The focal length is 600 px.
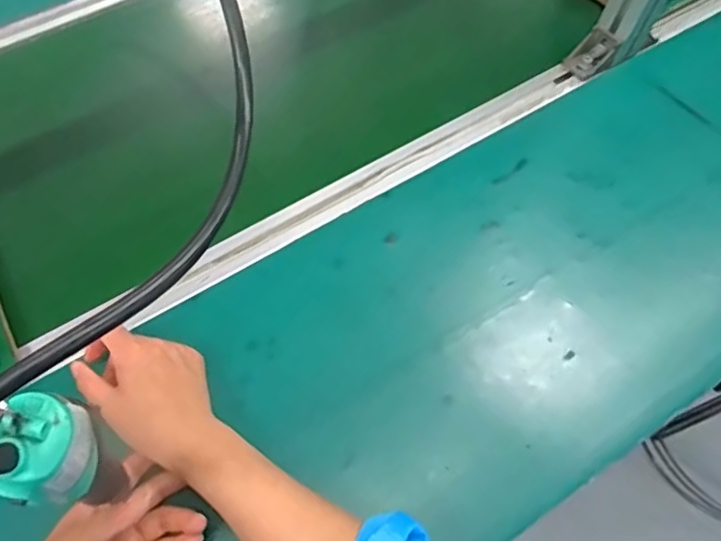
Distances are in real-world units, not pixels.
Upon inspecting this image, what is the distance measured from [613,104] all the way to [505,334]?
311mm

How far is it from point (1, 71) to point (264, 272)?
18.01 inches

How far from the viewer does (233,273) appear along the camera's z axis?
563 mm

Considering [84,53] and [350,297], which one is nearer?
[350,297]

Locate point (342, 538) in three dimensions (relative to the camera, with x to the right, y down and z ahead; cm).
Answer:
(-1.5, 17.4, 42.0)

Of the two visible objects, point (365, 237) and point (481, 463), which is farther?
point (365, 237)

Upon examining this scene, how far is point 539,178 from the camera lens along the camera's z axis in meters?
0.639

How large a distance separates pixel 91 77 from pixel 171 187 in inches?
8.34

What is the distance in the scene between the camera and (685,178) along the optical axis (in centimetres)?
65.2

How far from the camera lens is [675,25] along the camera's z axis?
0.769 metres

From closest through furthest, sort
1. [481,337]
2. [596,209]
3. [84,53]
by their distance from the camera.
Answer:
[481,337] → [596,209] → [84,53]

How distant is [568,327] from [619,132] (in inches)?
9.50

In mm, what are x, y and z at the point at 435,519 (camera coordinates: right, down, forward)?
(51, 182, 481)

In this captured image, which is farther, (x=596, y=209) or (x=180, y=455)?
(x=596, y=209)

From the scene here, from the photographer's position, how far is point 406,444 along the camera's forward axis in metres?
0.511

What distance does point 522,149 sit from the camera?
2.146 ft

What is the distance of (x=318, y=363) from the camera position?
1.745ft

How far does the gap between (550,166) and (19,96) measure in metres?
0.617

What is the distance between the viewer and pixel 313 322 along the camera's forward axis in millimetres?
547

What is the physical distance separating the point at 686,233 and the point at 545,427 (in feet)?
0.827

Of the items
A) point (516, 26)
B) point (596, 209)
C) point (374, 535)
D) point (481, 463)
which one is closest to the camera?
point (374, 535)

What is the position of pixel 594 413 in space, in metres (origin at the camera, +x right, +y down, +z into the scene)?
(0.186, 0.112, 0.534)

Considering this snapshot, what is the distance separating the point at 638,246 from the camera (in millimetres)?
608
